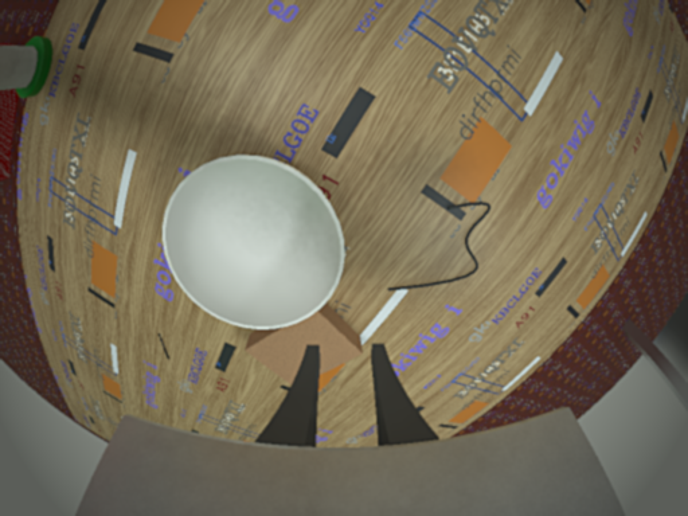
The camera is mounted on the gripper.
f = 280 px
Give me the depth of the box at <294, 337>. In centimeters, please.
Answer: 30.8
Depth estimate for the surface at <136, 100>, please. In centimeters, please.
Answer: 20.2
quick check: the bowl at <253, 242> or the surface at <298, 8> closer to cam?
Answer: surface at <298, 8>
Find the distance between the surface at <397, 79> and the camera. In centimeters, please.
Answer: 21.7
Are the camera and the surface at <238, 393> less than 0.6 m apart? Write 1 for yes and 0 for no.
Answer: 1
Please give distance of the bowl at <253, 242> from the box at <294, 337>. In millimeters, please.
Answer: 118
